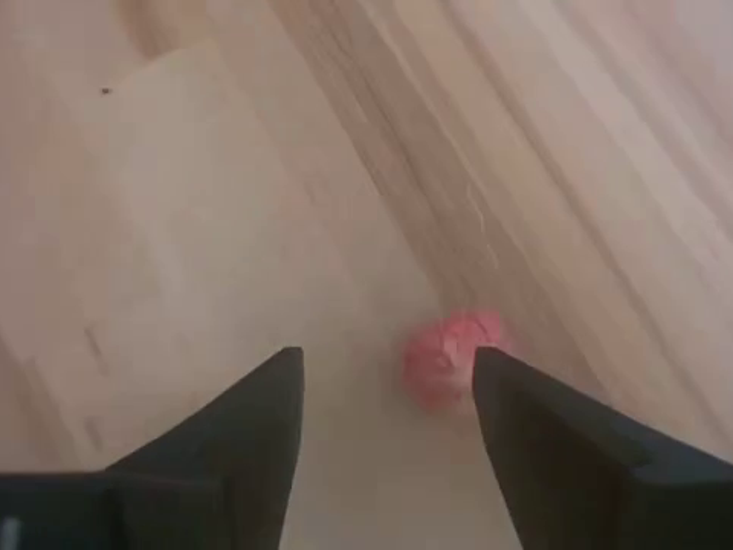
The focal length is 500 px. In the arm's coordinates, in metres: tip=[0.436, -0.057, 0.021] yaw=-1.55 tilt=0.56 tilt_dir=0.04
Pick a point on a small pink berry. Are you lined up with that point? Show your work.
Small pink berry: pixel (448, 359)
Where the gripper would land: (386, 366)
Offset right in the picture ≈ 0.014 m
Offset up in the picture ≈ 0.001 m
Picture right, in the arm's axes = (cos(yaw), sin(yaw)) = (cos(-1.55), sin(-1.55)) = (0.021, -1.000)
Picture up, in the arm's axes = (-sin(yaw), cos(yaw)) = (1.000, 0.021)
Move = offset right · picture right + offset up · picture up = 0.014 · (0.021, -1.000) + 0.001 · (1.000, 0.021) = (0.001, -0.014) m
New position = tip + move = (0.436, -0.057) + (0.001, -0.014) = (0.437, -0.071) m
Length of the move = √(0.001² + (-0.014)²) = 0.014 m
Lined up (within 0.02 m)? 0.014 < 0.02, so yes
